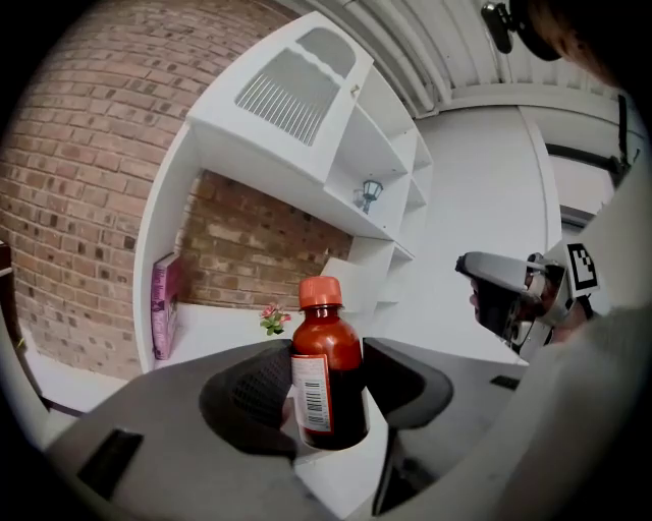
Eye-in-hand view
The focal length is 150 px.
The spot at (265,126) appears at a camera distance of 219 millimetres.
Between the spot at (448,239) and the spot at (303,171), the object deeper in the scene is the spot at (448,239).
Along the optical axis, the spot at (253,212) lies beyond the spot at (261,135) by 309 millimetres.
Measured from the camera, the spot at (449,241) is 763 millimetres away.
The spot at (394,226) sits 603 millimetres from the camera.
